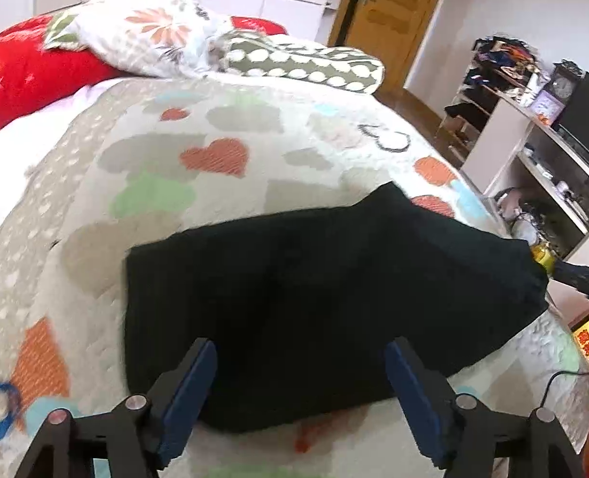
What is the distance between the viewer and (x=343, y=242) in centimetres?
26.6

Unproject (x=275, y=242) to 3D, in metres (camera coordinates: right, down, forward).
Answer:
(-0.016, 0.003, 0.245)

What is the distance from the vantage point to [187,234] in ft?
0.728

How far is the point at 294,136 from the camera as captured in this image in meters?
0.443

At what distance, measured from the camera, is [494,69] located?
144.8cm

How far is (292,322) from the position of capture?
208 mm

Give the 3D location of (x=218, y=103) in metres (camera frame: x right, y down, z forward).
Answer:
(-0.129, -0.233, 0.459)

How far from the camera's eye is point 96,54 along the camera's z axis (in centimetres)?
43.6

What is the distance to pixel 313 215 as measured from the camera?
0.936 feet

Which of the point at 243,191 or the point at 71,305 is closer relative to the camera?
the point at 71,305

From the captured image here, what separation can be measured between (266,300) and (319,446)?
0.112 meters

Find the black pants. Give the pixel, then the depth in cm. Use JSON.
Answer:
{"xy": [316, 305], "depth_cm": 22.1}

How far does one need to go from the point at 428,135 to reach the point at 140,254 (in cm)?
249.3

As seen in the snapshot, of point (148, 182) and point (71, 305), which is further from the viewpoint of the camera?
point (148, 182)

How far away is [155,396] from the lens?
0.071 m

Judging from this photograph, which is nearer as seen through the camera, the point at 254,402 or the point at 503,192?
the point at 254,402

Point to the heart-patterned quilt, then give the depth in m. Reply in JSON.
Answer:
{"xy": [230, 156], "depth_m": 0.373}

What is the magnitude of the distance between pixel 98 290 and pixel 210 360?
169 millimetres

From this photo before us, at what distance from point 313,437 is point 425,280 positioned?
0.569ft
